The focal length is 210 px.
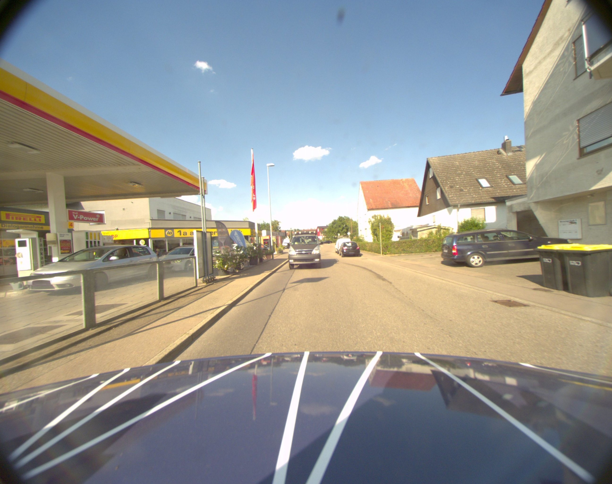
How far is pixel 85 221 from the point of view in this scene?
9.53 m

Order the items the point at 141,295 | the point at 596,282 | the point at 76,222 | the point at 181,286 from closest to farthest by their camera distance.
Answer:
1. the point at 596,282
2. the point at 141,295
3. the point at 181,286
4. the point at 76,222

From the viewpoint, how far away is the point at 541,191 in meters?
9.23

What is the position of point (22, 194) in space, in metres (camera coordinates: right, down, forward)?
(-14.65, -2.57, 11.07)

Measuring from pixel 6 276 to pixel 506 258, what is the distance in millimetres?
31228

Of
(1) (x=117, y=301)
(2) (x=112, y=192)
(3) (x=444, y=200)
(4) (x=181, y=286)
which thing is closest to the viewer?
(1) (x=117, y=301)

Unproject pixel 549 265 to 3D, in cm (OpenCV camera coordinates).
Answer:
(588, 52, 522)

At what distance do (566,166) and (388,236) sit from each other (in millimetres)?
13176

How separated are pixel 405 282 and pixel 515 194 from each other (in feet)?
61.1

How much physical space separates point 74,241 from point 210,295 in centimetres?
770

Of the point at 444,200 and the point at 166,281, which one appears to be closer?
the point at 166,281

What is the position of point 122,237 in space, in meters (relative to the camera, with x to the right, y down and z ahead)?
(-16.47, -0.58, 19.17)

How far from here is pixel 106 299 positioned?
6.69 meters

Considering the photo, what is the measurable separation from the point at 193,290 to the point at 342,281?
17.4ft

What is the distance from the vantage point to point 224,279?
30.0 ft

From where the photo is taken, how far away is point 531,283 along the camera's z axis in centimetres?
644

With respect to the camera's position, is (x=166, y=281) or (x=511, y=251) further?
(x=166, y=281)

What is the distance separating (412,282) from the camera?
26.2ft

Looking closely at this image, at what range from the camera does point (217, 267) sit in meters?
8.90

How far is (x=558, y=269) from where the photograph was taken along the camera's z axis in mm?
5002

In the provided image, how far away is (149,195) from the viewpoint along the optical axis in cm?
1273

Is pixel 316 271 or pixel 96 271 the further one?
pixel 316 271

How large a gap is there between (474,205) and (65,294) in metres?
26.0
